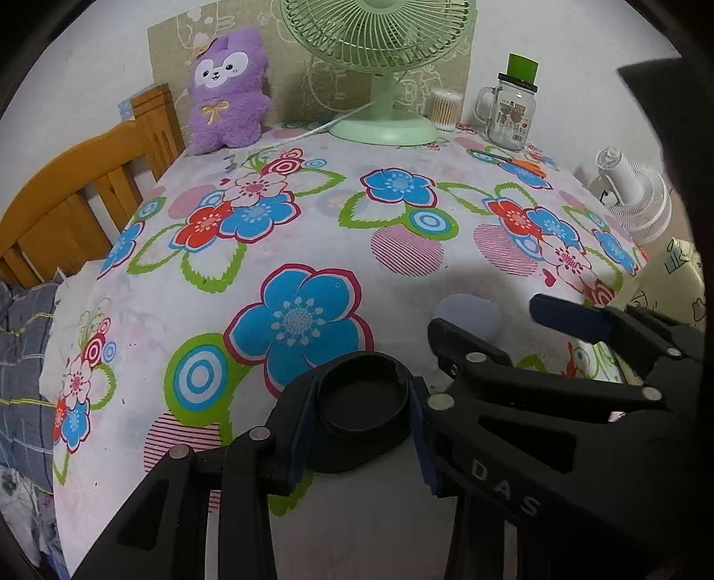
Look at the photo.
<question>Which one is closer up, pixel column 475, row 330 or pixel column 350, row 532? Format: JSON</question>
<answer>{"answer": "pixel column 350, row 532"}</answer>
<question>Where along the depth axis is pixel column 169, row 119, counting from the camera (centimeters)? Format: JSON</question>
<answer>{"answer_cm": 29.8}</answer>
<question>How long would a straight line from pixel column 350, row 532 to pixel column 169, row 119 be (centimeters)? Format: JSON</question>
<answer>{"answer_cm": 57.6}</answer>
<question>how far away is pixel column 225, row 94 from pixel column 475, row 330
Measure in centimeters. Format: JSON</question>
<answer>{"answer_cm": 42.3}</answer>
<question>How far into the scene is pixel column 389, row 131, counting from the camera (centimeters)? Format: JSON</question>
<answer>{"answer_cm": 31.5}</answer>
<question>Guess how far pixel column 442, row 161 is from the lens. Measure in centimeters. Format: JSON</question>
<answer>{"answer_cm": 29.7}</answer>
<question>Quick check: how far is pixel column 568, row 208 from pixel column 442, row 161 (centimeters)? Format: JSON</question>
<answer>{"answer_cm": 18.0}</answer>
